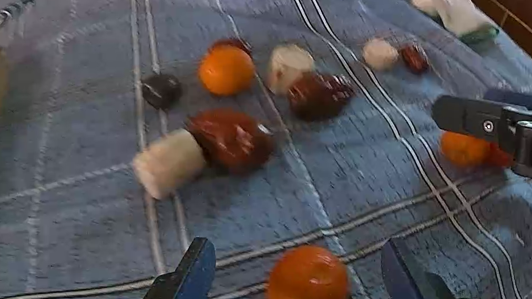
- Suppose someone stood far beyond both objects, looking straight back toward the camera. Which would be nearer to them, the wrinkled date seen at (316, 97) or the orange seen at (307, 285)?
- the wrinkled date
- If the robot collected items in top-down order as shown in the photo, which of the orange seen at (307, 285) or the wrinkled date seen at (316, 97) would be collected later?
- the orange
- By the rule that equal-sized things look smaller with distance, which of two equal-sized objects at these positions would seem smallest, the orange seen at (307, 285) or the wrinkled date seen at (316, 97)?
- the wrinkled date
